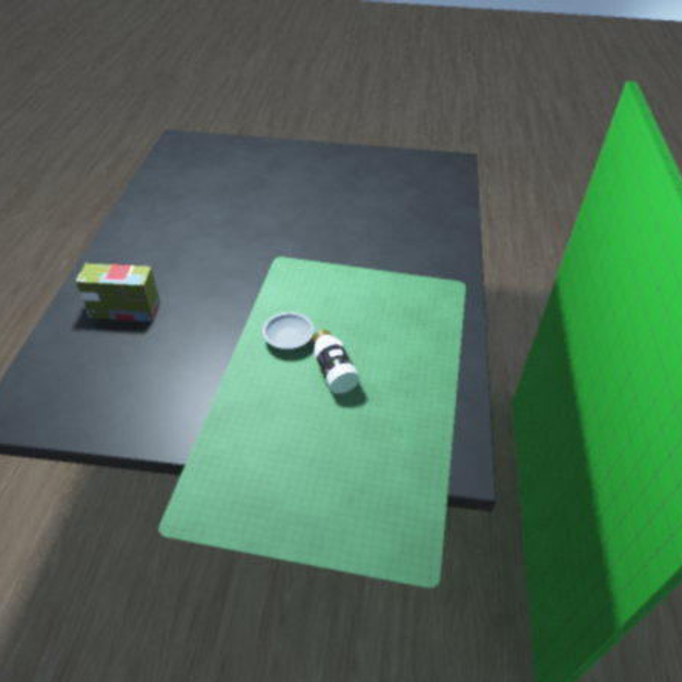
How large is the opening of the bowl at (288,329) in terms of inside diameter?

0.07 m

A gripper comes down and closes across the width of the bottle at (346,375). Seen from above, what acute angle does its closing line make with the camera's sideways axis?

22 deg

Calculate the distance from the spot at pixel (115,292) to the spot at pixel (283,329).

0.27 m

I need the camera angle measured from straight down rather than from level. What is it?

45 deg

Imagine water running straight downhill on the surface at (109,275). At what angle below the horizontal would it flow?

2 deg

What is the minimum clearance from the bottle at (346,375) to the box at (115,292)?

0.27 m

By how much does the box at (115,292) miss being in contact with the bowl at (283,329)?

0.19 m

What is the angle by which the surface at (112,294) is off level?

90 deg

